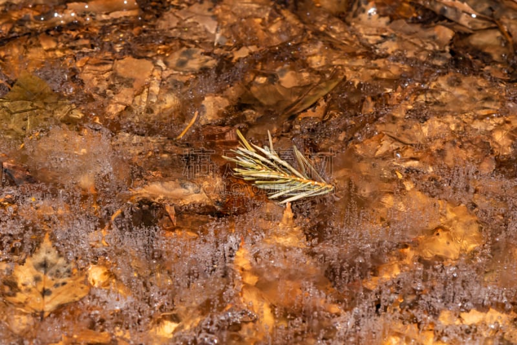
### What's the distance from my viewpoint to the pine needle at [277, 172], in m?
The pine needle at [277, 172] sits about 0.337 meters away.

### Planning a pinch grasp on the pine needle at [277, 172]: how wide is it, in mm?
Probably around 28 millimeters.

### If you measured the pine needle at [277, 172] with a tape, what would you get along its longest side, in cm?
5.5 centimeters.

